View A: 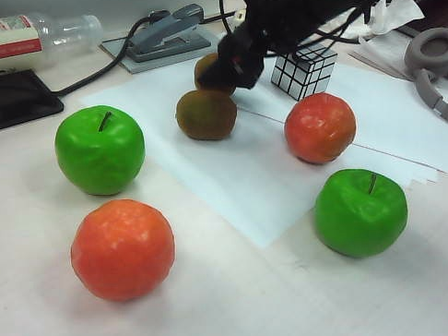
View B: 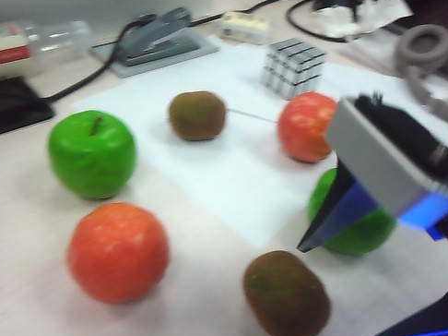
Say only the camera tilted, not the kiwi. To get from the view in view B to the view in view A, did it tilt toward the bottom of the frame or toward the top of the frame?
toward the bottom of the frame
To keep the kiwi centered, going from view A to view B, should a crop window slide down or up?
down
